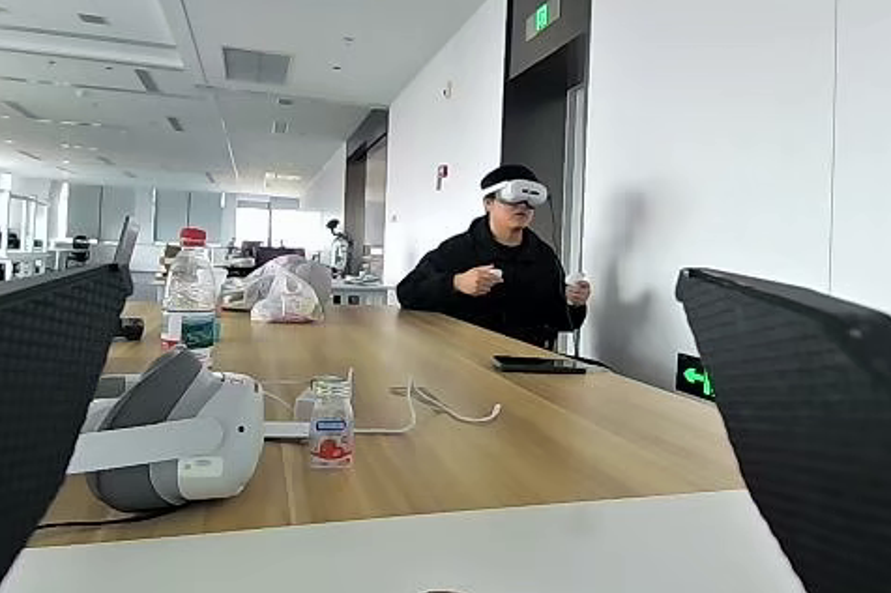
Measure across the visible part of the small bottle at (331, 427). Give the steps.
Real span ≈ 7.9 cm
Edges: (331, 378), (331, 468)
Span in the image = 468 - 378 = 90 px
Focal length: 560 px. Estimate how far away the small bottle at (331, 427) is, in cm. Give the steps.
Depth = focal length × real span / span in the image = 560 × 7.9 / 90 = 49.2 cm
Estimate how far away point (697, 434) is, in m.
0.66
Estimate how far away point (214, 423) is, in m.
0.41
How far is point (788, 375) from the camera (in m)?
0.06
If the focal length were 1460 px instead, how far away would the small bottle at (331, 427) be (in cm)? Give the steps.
Depth = focal length × real span / span in the image = 1460 × 7.9 / 90 = 128.2 cm
